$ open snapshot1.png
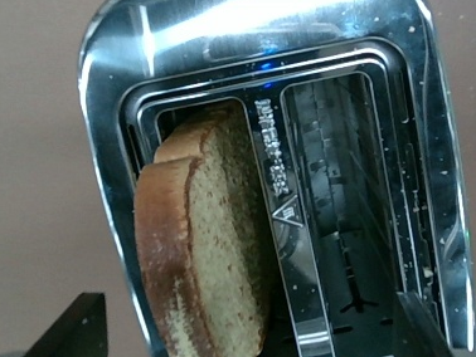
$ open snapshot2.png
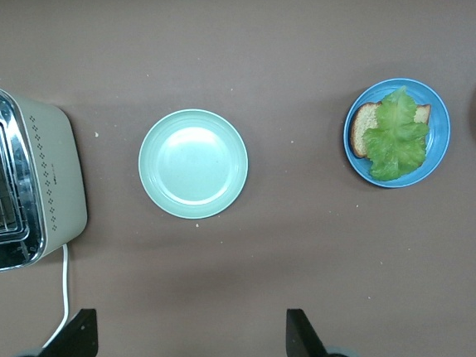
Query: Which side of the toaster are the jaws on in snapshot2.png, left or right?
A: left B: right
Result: B
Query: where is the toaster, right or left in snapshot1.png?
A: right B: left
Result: A
